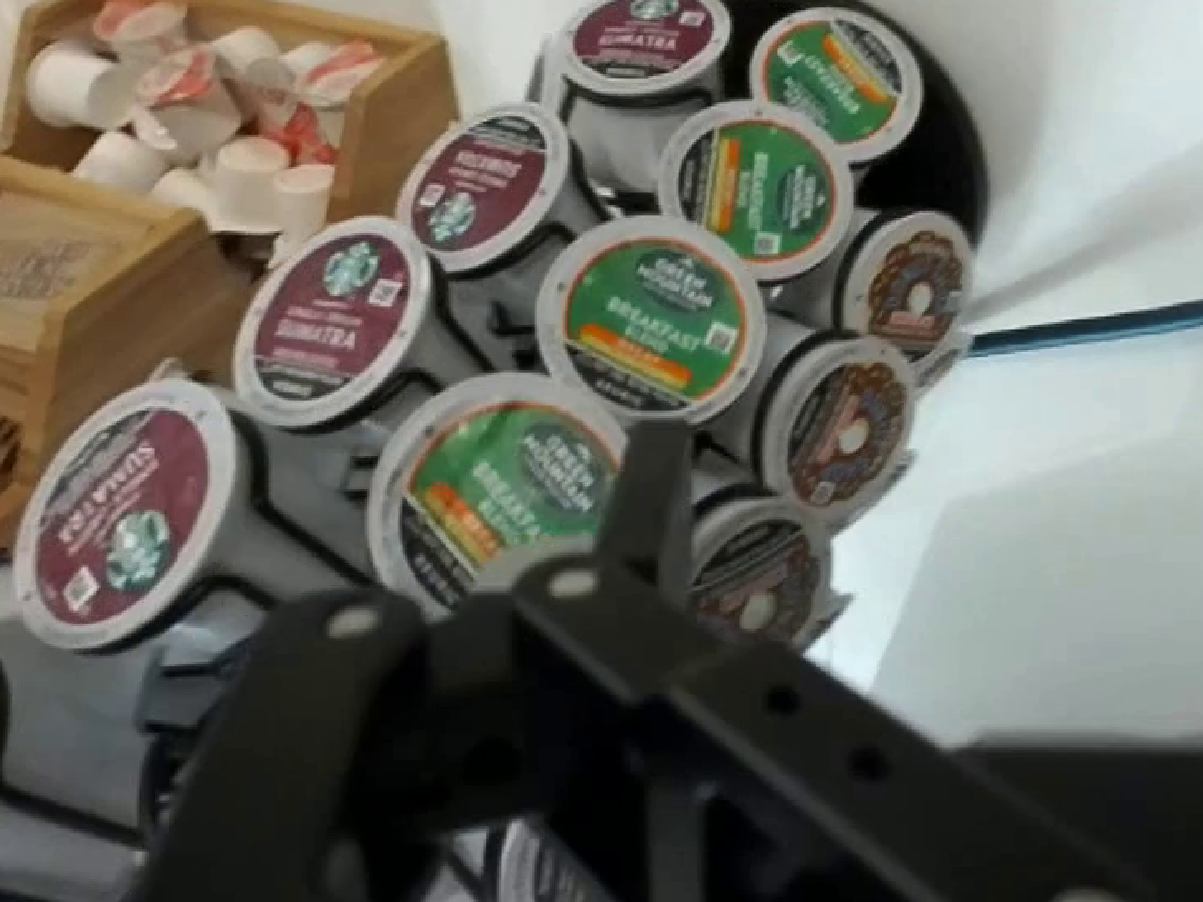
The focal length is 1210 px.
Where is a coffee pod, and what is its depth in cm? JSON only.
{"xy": [648, 306], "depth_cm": 25.3}
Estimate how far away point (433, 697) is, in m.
0.109
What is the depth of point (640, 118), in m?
0.298
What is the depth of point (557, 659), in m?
0.106
